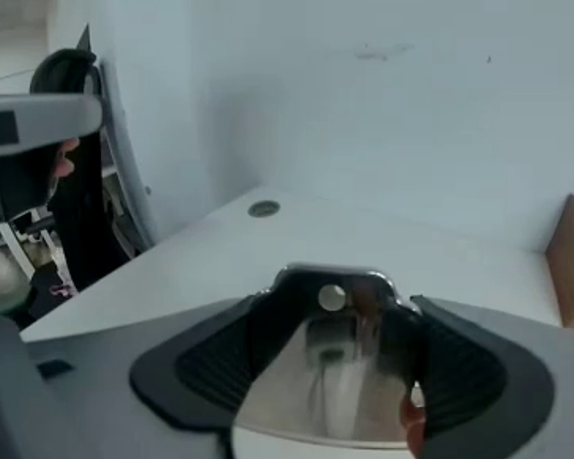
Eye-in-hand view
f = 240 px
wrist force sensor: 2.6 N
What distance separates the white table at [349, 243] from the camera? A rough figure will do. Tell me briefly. 392 millimetres.
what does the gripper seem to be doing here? gripping or reaching for something shiny
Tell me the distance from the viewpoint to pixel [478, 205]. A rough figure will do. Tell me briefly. Around 311 millimetres.
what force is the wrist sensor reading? the wrist force sensor reads 2.6 N.
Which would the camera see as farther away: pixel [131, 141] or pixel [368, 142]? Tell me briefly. Probably pixel [131, 141].
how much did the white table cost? i can't tell the table's price from a photo.
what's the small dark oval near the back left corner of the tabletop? it looks like a round cable hole cover set into the table.
